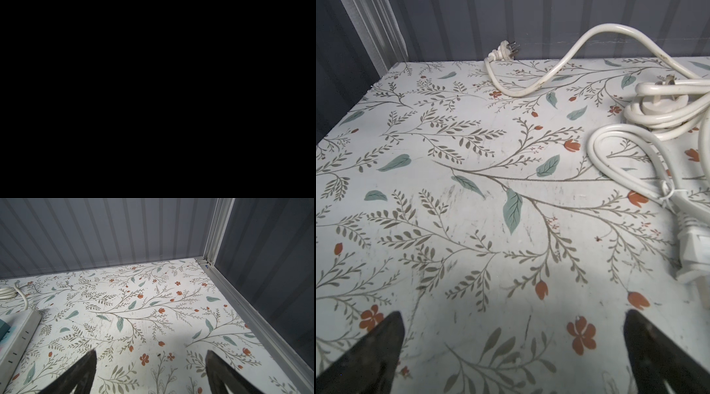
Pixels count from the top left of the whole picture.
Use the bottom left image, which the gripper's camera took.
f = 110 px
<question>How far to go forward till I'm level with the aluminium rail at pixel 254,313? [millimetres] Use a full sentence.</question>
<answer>Ignoring sideways offset, the aluminium rail at pixel 254,313 is ahead of the fingertips along the tool axis by 165 millimetres.</answer>
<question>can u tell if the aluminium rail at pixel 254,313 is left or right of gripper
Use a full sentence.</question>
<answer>With the gripper as reference, the aluminium rail at pixel 254,313 sits to the right.</answer>
